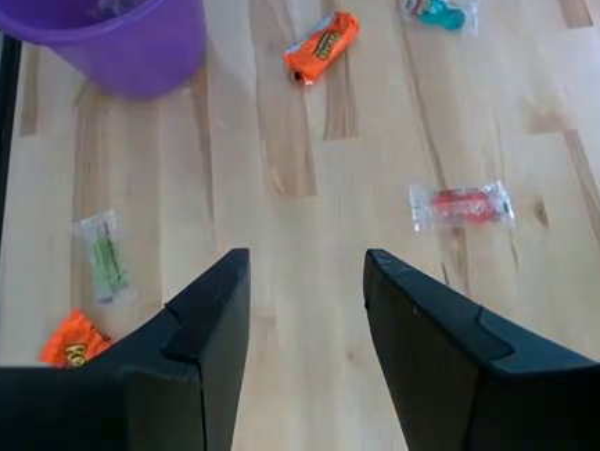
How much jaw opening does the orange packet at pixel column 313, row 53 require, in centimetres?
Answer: around 3.2 cm
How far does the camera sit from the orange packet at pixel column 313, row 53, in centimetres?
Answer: around 39.7 cm
